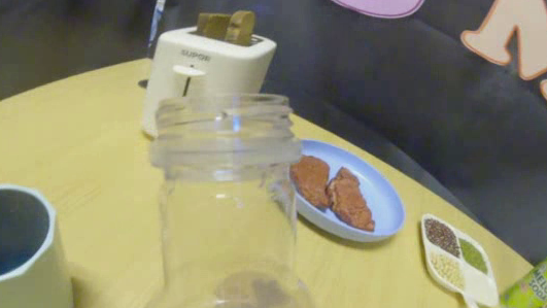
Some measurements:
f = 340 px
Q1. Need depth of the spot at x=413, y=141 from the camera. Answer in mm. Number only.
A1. 787

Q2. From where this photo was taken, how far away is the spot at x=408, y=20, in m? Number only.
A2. 0.670

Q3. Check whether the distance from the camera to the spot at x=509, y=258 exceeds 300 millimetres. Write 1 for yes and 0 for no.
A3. 1

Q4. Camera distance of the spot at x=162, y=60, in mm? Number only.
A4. 393

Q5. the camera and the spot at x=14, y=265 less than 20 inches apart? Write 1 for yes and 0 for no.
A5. 1

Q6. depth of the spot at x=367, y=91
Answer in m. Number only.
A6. 0.801

